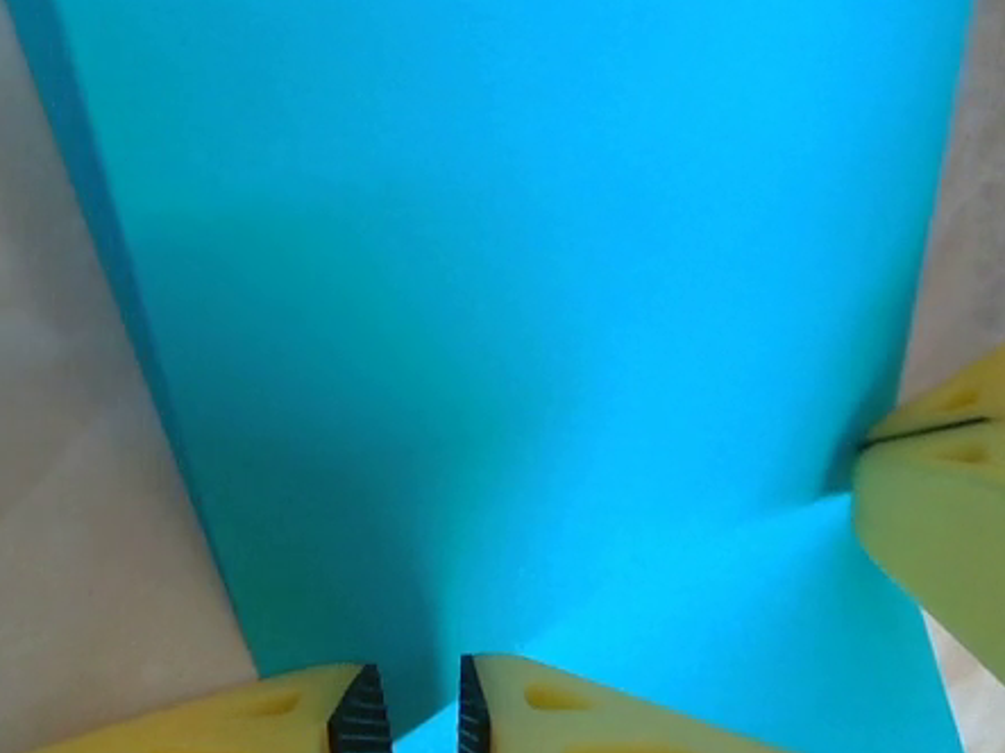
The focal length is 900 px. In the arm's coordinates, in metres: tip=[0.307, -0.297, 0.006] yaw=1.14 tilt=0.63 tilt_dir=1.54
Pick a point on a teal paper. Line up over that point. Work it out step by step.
Teal paper: pixel (502, 146)
Spot straight below the gripper: (408, 693)
Gap right in the image ≈ 0.009 m
Gap up in the image ≈ 0.056 m
Image right, in the arm's axes = (cos(yaw), sin(yaw)) = (cos(1.14), sin(1.14)) = (0.418, 0.909)
Image up, in the arm's axes = (-sin(yaw), cos(yaw)) = (-0.909, 0.418)
Move = gap right × image right + gap up × image up = 0.009 × (0.418, 0.909) + 0.056 × (-0.909, 0.418) = (-0.047, 0.032) m
New position = tip + move = (0.307, -0.297) + (-0.047, 0.032) = (0.260, -0.265) m
Length of the move = √((-0.047)² + 0.032²) = 0.057 m
Lined up to begin with (within 0.02 m)? 0.057 ≥ 0.02, so no
